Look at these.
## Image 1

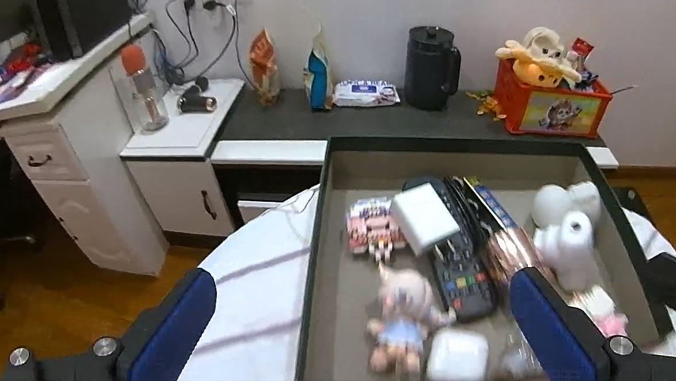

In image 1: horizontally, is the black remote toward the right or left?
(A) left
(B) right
(B)

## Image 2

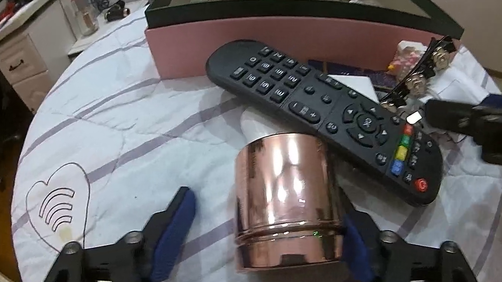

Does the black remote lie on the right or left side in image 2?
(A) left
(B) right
(B)

